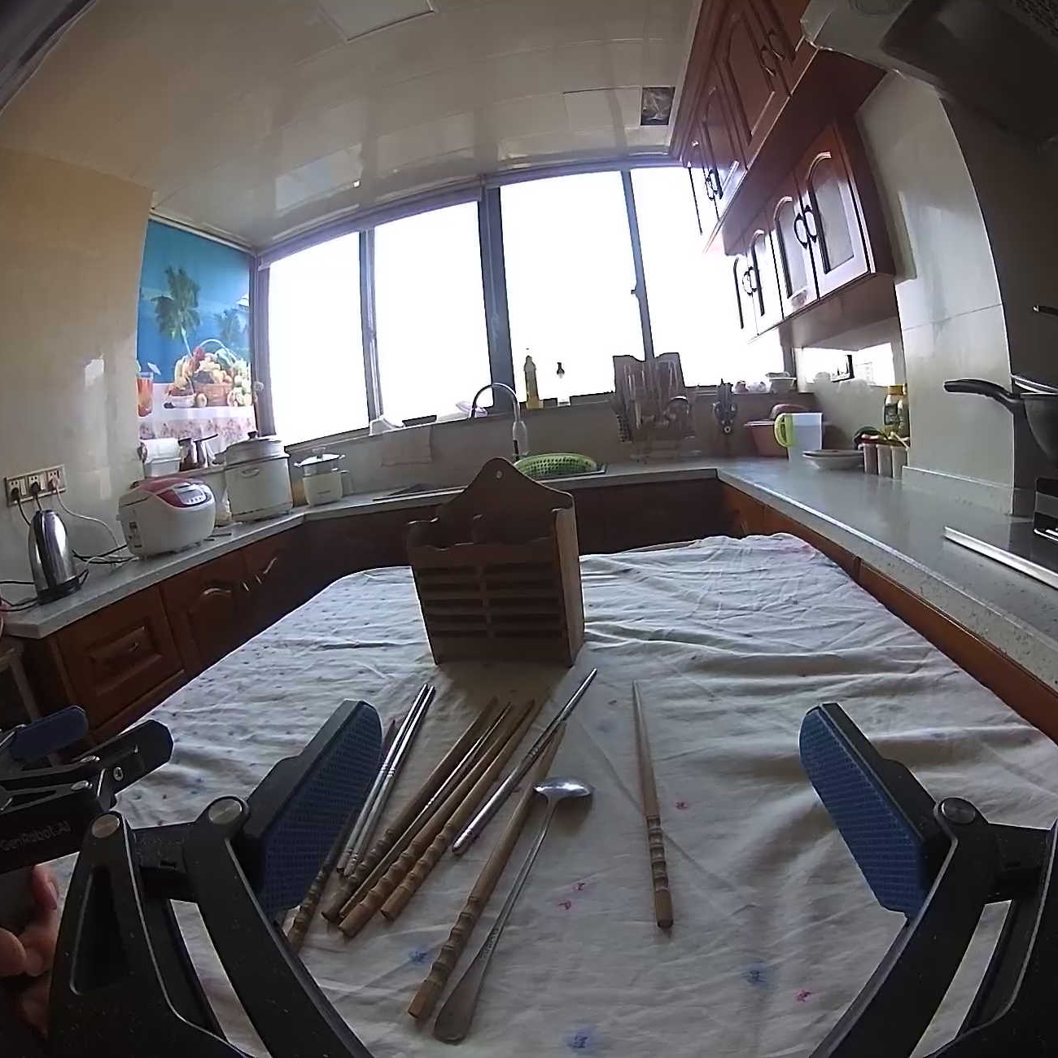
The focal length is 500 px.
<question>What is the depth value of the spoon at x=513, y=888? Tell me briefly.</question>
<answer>20.3 cm.</answer>
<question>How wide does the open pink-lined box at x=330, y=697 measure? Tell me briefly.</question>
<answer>I don't see the open pink-lined box anywhere in the frame.</answer>
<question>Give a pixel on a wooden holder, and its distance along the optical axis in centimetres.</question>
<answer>x=497, y=570, 43.0 cm</answer>
